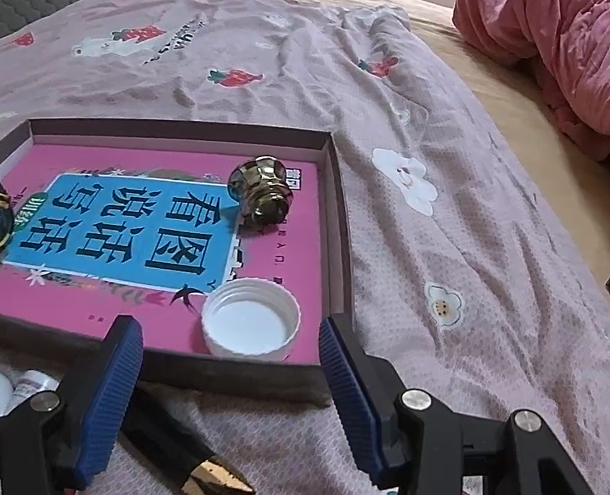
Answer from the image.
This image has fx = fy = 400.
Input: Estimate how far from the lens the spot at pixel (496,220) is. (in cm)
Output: 30.7 cm
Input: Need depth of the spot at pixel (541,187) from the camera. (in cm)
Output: 41.9 cm
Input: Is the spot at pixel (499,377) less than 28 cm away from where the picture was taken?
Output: yep
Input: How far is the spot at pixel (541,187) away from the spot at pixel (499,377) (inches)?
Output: 11.7 in
